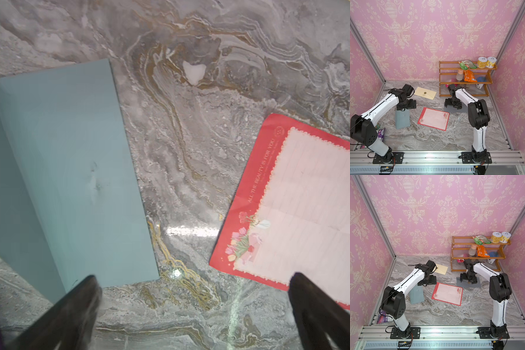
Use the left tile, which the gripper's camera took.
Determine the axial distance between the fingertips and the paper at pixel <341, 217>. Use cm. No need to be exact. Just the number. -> 11
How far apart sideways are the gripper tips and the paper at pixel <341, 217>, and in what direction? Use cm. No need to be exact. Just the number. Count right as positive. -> 16
